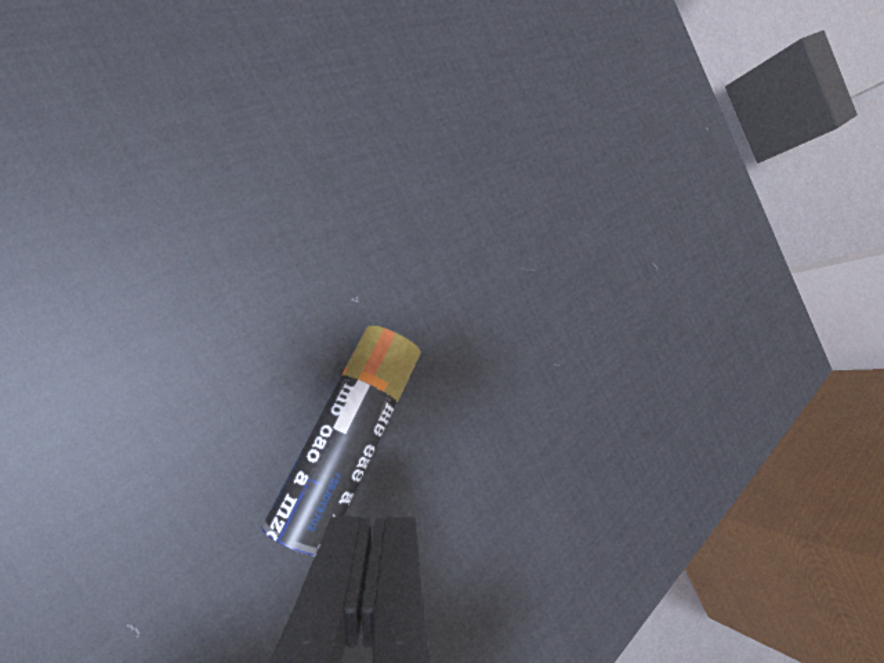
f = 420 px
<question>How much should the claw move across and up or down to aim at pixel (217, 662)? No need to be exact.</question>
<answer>52 mm to the left and 65 mm down to line up with pixel (217, 662).</answer>
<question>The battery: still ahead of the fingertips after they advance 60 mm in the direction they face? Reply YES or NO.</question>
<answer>NO</answer>
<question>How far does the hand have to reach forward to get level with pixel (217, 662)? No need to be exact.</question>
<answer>12 mm forward.</answer>
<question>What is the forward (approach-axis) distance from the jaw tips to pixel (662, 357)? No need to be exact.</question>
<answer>133 mm or so.</answer>
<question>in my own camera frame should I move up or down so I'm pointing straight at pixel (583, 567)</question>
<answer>I'd say down.</answer>
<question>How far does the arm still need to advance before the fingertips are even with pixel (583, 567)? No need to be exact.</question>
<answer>63 mm from the fingertips.</answer>
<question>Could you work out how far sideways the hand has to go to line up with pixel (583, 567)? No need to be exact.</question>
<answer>Something like 78 mm to the right.</answer>
